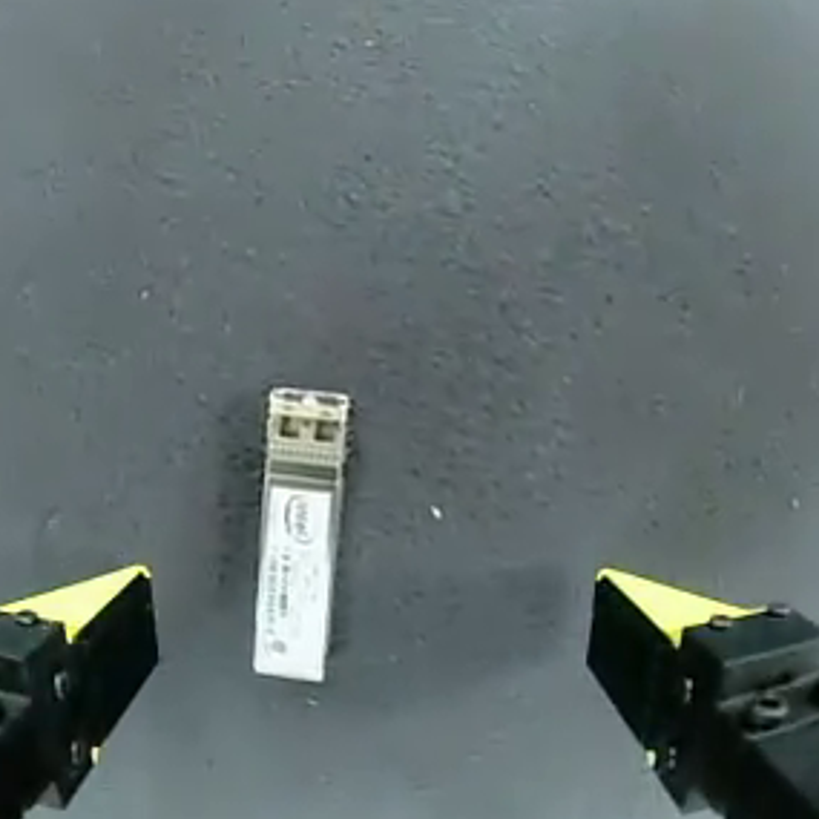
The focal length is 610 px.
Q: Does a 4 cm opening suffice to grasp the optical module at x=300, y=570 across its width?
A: yes
